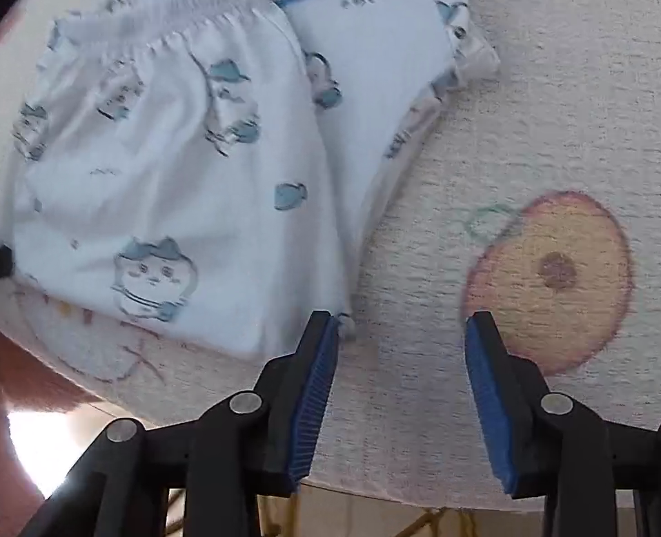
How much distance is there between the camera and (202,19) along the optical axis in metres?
0.147

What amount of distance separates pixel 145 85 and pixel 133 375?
4.84 inches

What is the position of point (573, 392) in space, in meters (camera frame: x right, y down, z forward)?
(0.079, 0.044, 0.121)

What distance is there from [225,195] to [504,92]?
0.106 m

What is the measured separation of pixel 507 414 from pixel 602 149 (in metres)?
0.104

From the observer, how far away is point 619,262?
0.389 feet

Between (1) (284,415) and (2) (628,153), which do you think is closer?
(1) (284,415)

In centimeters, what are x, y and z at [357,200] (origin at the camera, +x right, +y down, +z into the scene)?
(0.9, -2.2, 13.7)

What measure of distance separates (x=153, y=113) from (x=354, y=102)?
3.16 inches

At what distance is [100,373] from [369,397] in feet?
0.420

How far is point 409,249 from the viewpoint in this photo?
0.143 metres

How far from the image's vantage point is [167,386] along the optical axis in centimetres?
16.8

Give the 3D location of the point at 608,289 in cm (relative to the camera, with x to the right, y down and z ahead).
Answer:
(9.1, 0.9, 12.0)

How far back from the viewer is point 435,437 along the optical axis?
0.136m

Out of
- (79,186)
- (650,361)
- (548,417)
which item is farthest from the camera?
(79,186)

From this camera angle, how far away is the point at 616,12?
0.120 metres

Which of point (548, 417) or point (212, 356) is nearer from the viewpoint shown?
point (548, 417)

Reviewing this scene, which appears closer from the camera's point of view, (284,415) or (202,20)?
(284,415)

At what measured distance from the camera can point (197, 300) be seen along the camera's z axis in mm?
145

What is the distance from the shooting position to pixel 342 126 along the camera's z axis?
14.0 cm

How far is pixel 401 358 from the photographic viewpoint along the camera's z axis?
141 mm

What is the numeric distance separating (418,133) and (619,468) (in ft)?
0.377

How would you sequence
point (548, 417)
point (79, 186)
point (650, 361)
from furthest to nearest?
point (79, 186) > point (650, 361) > point (548, 417)
